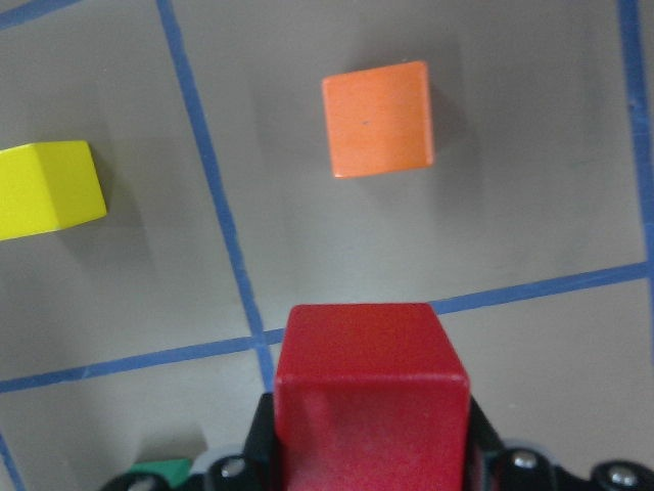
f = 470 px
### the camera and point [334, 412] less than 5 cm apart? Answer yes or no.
No.

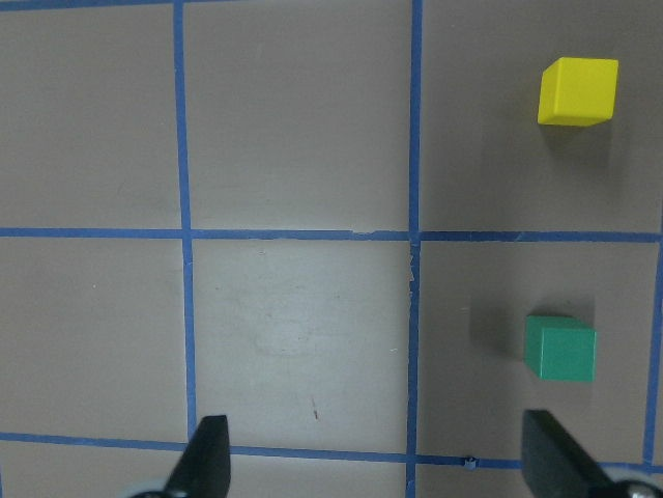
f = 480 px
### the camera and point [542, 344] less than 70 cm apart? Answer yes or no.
Yes.

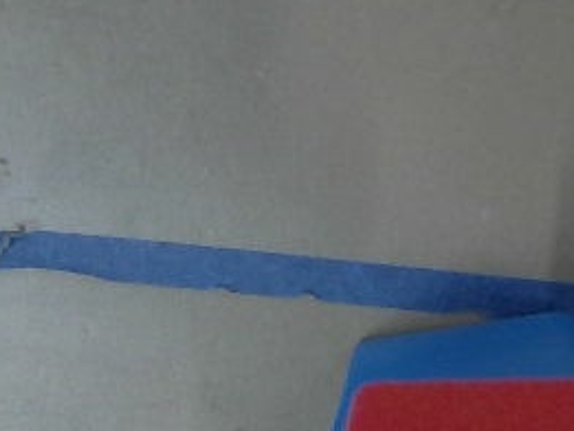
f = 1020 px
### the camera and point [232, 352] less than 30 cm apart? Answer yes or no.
Yes.

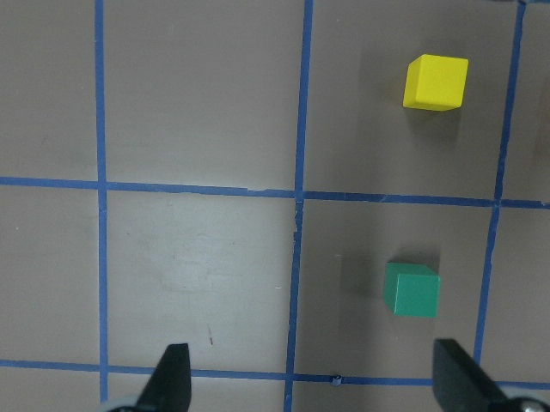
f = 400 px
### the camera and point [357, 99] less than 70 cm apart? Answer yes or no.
Yes.

